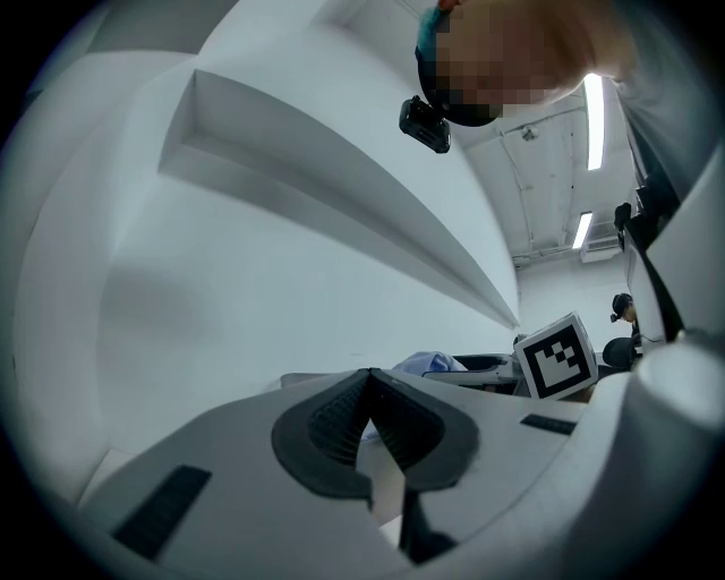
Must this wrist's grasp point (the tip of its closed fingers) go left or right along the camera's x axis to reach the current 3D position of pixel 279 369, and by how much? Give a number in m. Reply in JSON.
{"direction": "left", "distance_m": 0.182}

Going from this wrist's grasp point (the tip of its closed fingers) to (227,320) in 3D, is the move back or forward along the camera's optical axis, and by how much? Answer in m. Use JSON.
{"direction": "forward", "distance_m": 0.152}

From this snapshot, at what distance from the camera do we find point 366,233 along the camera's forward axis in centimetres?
51.1

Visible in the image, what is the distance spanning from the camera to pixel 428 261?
2.432 feet

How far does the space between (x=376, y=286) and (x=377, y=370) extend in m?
0.418

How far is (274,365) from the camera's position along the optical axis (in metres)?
0.307

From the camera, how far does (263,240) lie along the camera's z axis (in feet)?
1.051

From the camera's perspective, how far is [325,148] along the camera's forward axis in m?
0.313

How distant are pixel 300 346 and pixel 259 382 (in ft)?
0.367

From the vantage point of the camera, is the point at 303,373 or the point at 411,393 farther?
the point at 303,373

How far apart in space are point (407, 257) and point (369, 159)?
1.245 feet

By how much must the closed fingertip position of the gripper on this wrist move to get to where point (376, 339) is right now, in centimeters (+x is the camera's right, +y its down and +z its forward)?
(2.8, 9.5, 38.0)

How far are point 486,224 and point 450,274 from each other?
0.748 metres

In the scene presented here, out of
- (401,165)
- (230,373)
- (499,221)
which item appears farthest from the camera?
(499,221)

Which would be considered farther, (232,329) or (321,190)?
(321,190)

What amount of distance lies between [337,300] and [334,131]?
0.378 m

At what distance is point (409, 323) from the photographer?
1.962 ft

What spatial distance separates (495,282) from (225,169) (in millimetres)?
1505

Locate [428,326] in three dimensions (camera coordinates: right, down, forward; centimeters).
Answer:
(27.0, 15.9, 68.2)

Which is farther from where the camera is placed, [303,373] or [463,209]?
[463,209]

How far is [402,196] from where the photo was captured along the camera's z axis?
0.436 meters

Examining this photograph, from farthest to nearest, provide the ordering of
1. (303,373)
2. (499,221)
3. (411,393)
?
(499,221)
(303,373)
(411,393)

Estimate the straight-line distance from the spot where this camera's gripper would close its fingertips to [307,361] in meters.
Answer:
0.297

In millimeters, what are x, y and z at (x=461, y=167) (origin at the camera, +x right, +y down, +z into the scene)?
(716, -900, 1003)

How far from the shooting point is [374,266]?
516mm

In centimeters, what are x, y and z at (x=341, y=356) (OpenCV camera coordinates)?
(-5.7, 16.9, 40.9)

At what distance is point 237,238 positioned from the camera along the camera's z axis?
0.286m
